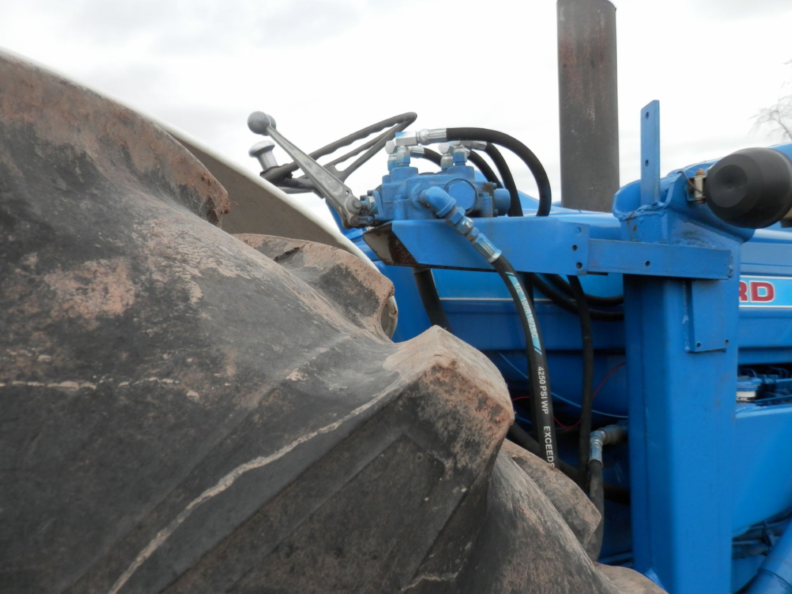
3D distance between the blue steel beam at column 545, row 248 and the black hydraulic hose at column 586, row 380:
0.8 feet
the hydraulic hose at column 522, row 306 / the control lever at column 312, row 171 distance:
1.3 feet
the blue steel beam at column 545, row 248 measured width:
0.3 feet
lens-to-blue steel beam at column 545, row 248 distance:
5.1 feet
